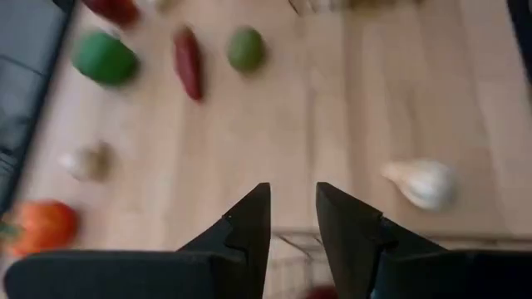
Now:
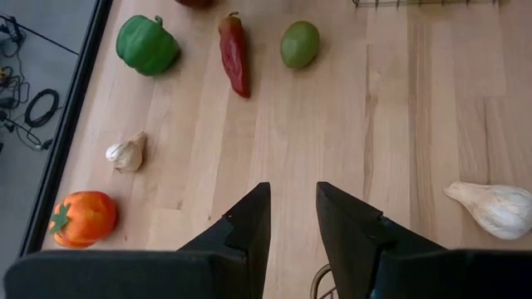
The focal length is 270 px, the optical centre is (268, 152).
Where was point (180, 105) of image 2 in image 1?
[138, 112]
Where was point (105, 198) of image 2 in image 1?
[62, 207]
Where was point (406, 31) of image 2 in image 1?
[341, 33]
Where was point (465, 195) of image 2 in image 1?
[395, 173]
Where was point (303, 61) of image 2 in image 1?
[250, 63]
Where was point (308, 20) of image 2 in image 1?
[255, 27]
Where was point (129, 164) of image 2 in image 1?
[88, 172]
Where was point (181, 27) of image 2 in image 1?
[138, 39]
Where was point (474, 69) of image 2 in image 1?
[399, 63]
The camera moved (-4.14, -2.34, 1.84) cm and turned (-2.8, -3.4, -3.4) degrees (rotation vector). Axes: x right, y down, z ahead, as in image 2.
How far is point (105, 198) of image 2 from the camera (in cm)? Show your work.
Same point in image 1: (62, 207)
Lens distortion: small
Corrected for the turn = (62, 207) rotated by (2.8, 3.4, 3.4) degrees = (85, 180)
Disparity in x = 85 - 105 = -20 px
Pixels from centre = 85 - 268 = -183 px
Depth = (focal length * move right - pixels from centre * move ahead) / disparity = (270 * (-4.14) - (-183) * 1.84) / (-20) = (-1117.8 - (-336.72)) / (-20) = -781.08 / (-20) = 39.1 cm
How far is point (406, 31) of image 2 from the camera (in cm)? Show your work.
Same point in image 1: (341, 33)
Lens distortion: small
Corrected for the turn = (341, 33) rotated by (2.8, 3.4, 3.4) degrees = (368, 20)
Disparity in x = 368 - 406 = -38 px
Pixels from centre = 368 - 268 = 100 px
Depth = (focal length * move right - pixels from centre * move ahead) / disparity = (270 * (-4.14) - 100 * 1.84) / (-38) = (-1117.8 - 184) / (-38) = -1301.8 / (-38) = 34.3 cm
